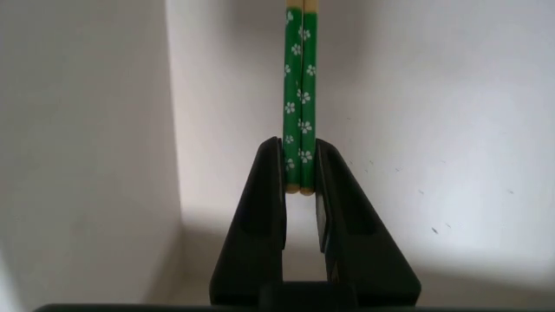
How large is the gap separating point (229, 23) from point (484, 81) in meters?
0.173

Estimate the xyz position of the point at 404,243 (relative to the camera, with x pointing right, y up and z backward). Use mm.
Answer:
(108, -72, -232)

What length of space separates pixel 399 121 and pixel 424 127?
1.8 cm

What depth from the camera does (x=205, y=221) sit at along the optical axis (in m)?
0.254

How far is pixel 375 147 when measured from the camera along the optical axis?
211 mm

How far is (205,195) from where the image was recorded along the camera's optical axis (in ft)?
0.801

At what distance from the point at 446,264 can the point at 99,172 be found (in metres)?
0.265

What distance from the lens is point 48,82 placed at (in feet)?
0.406

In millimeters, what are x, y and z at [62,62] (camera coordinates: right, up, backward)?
(-96, 43, -128)

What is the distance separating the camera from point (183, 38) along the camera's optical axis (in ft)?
0.655

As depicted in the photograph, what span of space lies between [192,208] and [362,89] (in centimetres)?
17.1

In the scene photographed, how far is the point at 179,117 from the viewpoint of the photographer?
222 mm

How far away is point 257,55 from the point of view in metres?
0.198

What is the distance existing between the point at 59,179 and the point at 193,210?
0.125 meters

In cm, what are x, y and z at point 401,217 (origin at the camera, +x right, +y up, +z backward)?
(10.2, -5.0, -22.7)

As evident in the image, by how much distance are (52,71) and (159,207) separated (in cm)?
12.7

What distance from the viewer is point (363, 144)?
21.1cm

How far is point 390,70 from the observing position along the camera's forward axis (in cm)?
18.9
